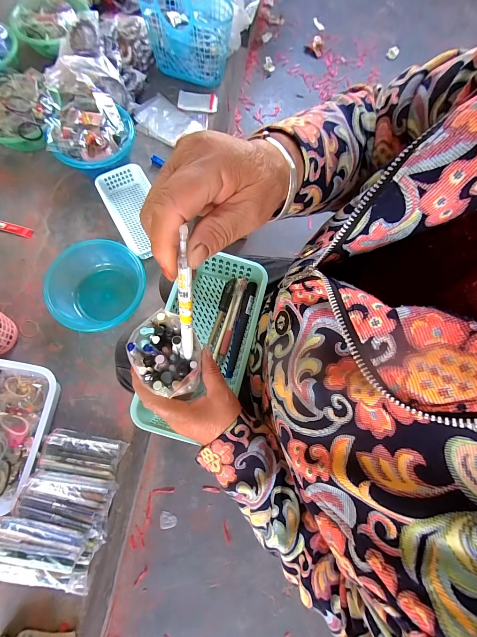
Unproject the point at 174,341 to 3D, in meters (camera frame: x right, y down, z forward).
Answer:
(-0.063, 0.026, 0.259)

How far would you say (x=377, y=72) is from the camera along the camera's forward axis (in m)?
1.364

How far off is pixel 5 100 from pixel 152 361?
985 mm

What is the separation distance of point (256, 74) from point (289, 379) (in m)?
1.558

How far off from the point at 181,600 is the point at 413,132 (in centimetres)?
101.1

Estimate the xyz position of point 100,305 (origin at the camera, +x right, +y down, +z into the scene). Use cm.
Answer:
(-36.0, -2.3, 69.1)

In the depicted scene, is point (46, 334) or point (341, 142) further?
point (46, 334)

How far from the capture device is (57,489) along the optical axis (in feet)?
1.570

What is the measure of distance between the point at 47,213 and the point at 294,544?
3.102ft

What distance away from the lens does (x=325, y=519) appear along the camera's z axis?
6.89 inches

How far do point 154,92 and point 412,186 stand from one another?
1091 mm

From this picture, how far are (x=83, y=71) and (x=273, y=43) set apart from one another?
98.8 cm

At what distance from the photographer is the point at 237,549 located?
0.658 meters

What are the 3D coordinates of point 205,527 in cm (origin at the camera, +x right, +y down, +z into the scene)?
(-9.1, 58.0, 67.8)

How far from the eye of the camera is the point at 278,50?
134.1 cm

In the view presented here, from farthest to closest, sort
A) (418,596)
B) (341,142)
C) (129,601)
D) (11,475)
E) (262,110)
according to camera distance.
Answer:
(262,110), (129,601), (11,475), (341,142), (418,596)

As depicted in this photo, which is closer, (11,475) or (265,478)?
(265,478)

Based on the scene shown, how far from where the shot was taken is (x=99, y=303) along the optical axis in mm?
693

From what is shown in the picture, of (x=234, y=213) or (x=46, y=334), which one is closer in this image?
(x=234, y=213)

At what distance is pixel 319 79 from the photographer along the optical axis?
1298mm

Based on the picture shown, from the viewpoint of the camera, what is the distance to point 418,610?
12.0 cm

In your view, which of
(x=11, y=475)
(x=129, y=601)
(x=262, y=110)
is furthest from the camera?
(x=262, y=110)

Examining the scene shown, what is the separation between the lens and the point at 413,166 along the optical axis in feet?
0.500
